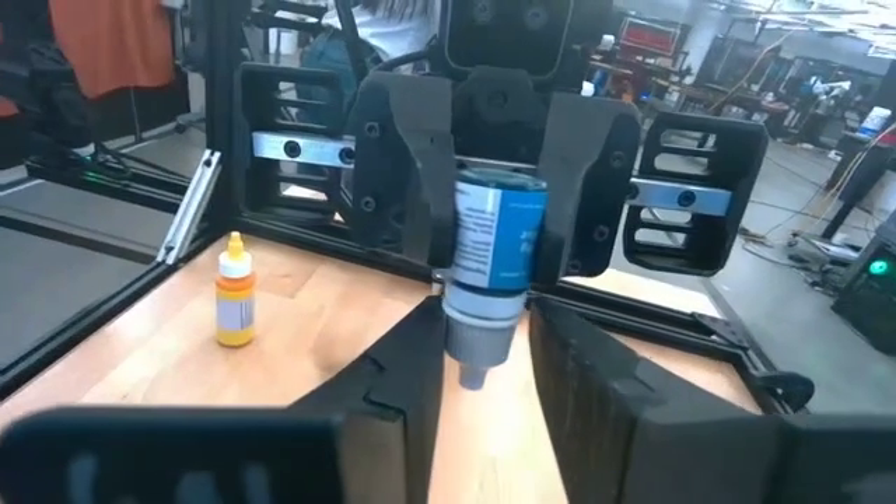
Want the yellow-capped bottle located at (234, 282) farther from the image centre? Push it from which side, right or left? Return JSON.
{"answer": "right"}

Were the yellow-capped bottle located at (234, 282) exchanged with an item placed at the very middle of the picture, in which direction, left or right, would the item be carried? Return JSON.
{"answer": "left"}

